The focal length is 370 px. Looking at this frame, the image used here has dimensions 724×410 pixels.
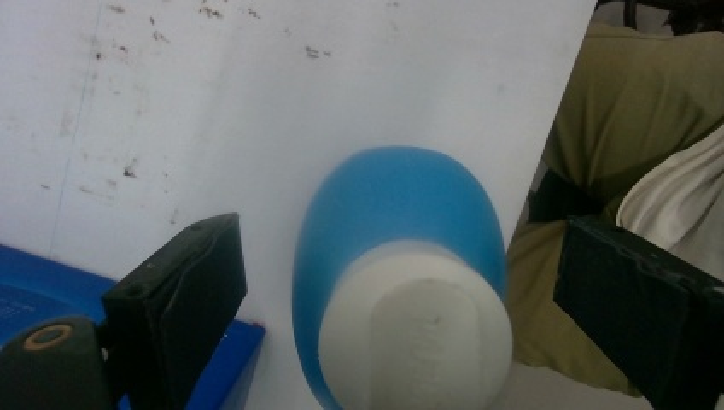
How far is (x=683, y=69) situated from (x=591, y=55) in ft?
0.257

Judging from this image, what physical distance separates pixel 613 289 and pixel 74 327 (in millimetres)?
103

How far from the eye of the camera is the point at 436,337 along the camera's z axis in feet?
0.187

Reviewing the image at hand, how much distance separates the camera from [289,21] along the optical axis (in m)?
0.234

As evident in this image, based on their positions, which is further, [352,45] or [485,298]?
[352,45]

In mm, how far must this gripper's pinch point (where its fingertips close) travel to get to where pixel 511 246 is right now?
348

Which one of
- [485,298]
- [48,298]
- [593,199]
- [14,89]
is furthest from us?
[593,199]

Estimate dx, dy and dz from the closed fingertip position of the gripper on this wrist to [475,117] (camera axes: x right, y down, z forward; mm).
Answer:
(64, -65, 128)

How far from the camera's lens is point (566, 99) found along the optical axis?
37.2 cm

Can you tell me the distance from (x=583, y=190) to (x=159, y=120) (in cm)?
44.8

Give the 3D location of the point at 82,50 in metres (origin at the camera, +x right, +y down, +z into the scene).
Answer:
(-0.179, -0.099, 0.236)

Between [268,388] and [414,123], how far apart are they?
20.9cm

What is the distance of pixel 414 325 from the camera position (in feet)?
0.188

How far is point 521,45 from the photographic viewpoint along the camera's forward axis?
23.7 centimetres

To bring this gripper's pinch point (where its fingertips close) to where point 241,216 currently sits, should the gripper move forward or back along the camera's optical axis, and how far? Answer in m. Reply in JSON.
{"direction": "forward", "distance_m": 0.133}

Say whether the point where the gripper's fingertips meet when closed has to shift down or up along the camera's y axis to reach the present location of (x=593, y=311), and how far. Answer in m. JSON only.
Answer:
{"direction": "down", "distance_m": 0.017}

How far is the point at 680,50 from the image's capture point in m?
0.346

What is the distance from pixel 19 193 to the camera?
24.6 centimetres

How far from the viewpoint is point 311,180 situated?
0.805 feet

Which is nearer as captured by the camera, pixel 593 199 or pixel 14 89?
pixel 14 89

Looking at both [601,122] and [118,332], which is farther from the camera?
[601,122]

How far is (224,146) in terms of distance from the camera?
0.796 feet

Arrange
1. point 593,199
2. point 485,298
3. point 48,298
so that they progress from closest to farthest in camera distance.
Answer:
point 485,298, point 48,298, point 593,199

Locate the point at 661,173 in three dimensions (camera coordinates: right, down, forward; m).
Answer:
(0.289, -0.031, 0.355)

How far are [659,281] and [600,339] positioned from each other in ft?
0.070

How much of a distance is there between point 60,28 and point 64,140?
71 mm

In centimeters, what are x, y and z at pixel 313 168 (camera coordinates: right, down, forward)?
(-3.2, -2.4, 24.4)
